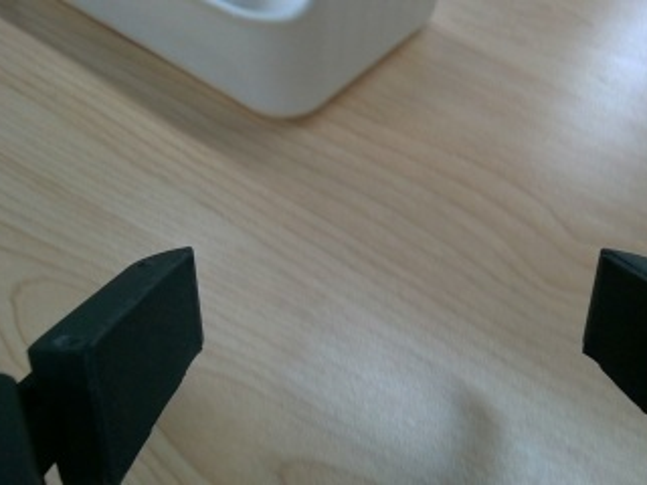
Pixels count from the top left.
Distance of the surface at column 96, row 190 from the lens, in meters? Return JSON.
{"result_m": 0.165}

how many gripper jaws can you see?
Two gripper jaws are visible.

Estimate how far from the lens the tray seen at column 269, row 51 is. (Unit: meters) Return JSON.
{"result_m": 0.148}

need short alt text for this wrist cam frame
Open gripper over a wood-grain surface

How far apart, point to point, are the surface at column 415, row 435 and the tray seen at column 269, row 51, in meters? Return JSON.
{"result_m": 0.128}

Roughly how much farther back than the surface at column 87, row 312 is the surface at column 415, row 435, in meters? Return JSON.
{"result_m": 0.050}

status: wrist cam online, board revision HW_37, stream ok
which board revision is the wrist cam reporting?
The wrist cam reports board revision HW_37.

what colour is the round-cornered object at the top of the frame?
White

